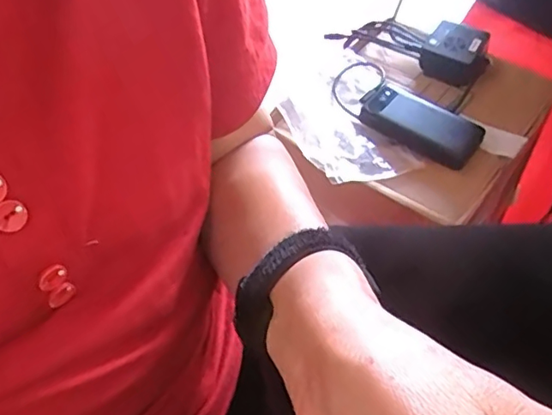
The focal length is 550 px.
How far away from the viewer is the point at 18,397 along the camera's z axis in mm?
240

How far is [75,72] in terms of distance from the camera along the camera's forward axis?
209 millimetres

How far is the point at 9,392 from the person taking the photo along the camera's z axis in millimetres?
237

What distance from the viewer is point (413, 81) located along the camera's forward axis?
80.5cm

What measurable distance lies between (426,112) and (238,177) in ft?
1.583

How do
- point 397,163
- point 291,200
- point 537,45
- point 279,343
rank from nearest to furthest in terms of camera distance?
point 279,343 < point 291,200 < point 397,163 < point 537,45

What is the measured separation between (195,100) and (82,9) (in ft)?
0.248

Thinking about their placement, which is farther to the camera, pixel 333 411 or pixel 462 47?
pixel 462 47

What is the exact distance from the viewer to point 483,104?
2.569ft

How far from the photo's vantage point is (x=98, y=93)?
21.8 centimetres

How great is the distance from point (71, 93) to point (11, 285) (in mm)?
81

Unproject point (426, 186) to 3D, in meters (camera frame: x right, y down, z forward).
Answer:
(0.190, -0.027, 0.694)

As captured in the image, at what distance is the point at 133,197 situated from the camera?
0.830 ft

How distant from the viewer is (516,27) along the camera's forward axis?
0.861 m

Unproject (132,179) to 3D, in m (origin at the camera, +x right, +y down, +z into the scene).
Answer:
(-0.065, -0.013, 0.247)

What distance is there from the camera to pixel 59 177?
0.220m

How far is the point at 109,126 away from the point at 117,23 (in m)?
0.041

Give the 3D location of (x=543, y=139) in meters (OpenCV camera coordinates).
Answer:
(0.423, -0.108, 0.867)

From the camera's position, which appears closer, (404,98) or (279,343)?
(279,343)

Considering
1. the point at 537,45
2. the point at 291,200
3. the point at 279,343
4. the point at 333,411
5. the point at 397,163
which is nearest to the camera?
the point at 333,411

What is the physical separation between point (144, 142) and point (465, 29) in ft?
2.102

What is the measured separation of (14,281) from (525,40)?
0.858 metres

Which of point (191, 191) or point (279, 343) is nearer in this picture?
point (279, 343)
